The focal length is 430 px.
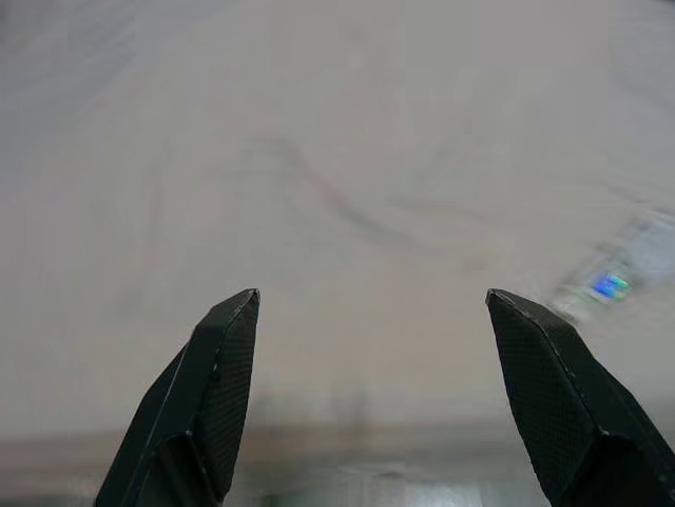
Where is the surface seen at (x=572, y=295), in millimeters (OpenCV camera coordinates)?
(201, 38, 360)

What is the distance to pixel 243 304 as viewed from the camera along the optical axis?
9.7cm

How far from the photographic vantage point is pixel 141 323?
1.216 feet

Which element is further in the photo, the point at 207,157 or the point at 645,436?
the point at 207,157

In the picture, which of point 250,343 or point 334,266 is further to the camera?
point 334,266

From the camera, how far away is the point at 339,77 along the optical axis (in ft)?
1.774

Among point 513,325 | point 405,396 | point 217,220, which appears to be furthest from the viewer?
point 217,220

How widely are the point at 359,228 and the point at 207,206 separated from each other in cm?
15.8

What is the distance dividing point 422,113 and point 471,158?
8.8cm

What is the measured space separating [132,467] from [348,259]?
1.102 ft

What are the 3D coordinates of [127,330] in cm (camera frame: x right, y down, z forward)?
(-18.2, 6.9, 36.9)

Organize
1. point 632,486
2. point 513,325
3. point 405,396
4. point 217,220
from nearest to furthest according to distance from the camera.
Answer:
point 632,486 < point 513,325 < point 405,396 < point 217,220

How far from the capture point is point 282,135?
1.591ft

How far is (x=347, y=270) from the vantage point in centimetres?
38.6

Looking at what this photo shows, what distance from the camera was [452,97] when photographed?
0.506 metres

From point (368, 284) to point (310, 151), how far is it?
0.175m

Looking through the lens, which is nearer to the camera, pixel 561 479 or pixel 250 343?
pixel 561 479

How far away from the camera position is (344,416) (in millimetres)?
330

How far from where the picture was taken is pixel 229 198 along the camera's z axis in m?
0.439

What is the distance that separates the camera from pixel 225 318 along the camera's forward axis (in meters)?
0.089

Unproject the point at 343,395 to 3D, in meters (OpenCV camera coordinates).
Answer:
(0.005, 0.114, 0.334)

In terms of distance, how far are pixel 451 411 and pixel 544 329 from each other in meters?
0.272

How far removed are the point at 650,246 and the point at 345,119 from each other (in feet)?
1.080
